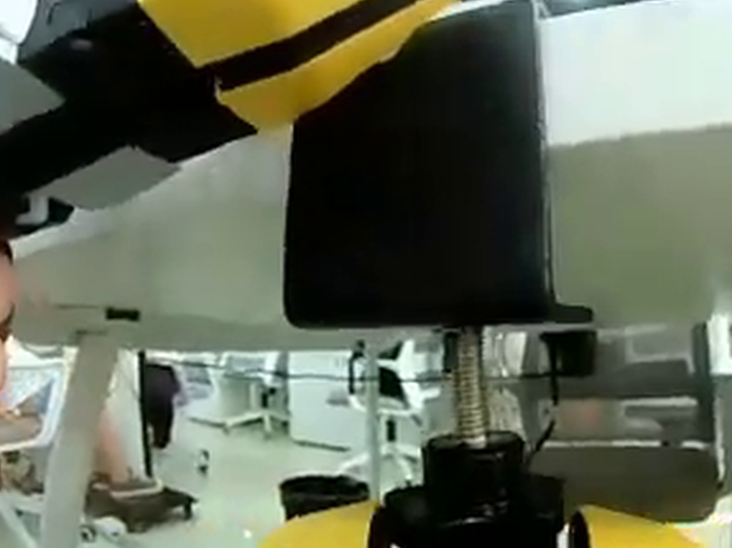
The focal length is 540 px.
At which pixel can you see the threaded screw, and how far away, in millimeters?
(470, 383), 101 millimeters

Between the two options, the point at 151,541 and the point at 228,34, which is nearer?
the point at 228,34

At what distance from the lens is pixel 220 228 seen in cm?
13.7

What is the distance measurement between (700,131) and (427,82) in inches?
1.80

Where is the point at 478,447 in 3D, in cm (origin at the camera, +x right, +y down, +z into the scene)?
(2.0, 3.3, 9.8)

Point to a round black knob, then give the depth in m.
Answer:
(473, 505), 0.094 m

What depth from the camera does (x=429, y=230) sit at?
8.5cm

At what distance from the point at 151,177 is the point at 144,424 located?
2060 mm

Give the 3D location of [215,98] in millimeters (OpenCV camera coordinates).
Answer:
(-27, -29, 86)

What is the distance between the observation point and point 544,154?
7.7 cm

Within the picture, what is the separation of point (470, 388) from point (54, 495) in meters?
0.726

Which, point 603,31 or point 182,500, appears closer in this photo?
point 603,31

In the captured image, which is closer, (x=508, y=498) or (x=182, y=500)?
(x=508, y=498)

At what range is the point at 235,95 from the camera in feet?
0.282

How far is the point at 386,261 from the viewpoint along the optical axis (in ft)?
0.292

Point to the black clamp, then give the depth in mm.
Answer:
[417, 169], 87 mm

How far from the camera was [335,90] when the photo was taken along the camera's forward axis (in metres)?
0.096

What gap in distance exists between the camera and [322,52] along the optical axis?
0.082 metres

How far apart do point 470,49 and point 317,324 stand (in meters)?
0.055

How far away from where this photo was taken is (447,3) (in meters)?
0.083
